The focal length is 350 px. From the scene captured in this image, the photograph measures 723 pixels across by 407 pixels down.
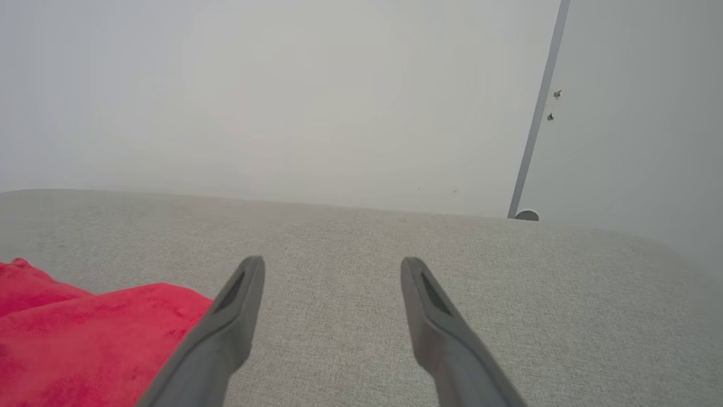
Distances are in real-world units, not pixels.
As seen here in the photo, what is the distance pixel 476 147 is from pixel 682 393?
0.450 m

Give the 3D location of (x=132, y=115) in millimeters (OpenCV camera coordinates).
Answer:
(-438, -169, 623)

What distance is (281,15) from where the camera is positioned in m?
0.541

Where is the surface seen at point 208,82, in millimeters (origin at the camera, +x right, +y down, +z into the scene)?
(-272, -215, 596)

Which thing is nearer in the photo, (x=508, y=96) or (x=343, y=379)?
(x=343, y=379)

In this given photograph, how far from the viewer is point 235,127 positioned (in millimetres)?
630

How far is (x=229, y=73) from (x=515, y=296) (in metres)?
0.550

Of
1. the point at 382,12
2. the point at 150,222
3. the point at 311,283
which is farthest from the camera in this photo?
the point at 382,12

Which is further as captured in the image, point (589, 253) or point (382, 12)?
point (382, 12)

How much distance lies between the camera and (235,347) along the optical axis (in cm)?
8.1

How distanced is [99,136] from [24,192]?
16.8 cm

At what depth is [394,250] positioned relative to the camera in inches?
14.68

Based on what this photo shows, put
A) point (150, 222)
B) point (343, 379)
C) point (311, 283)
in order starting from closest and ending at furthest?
point (343, 379) < point (311, 283) < point (150, 222)

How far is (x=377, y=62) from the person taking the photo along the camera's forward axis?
57.7 centimetres

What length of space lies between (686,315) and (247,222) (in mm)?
439

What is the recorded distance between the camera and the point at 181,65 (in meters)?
0.582

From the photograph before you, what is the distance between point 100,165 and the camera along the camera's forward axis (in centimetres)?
67.2

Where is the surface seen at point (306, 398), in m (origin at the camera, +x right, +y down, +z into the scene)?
(-0.036, 0.129, 0.225)

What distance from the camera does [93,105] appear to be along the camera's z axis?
615 mm

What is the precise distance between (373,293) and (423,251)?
88 mm

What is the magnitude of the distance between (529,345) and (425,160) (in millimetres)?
418

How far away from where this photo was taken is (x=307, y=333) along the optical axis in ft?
0.877

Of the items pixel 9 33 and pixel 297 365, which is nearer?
pixel 297 365
